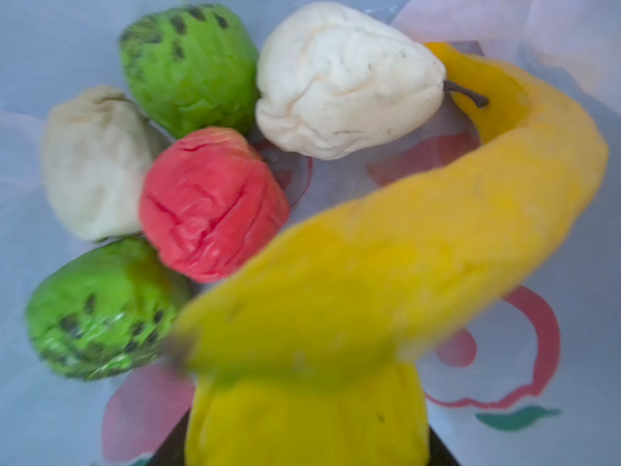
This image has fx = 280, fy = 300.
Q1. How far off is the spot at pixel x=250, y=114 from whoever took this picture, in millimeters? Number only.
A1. 155

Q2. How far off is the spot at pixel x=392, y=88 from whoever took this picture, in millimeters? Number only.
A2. 121

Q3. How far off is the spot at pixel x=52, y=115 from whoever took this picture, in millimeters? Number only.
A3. 147

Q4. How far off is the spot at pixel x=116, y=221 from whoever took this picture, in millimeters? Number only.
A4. 152

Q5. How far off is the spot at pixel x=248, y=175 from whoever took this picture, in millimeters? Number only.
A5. 126

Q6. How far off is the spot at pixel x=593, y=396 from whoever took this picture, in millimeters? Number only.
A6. 127

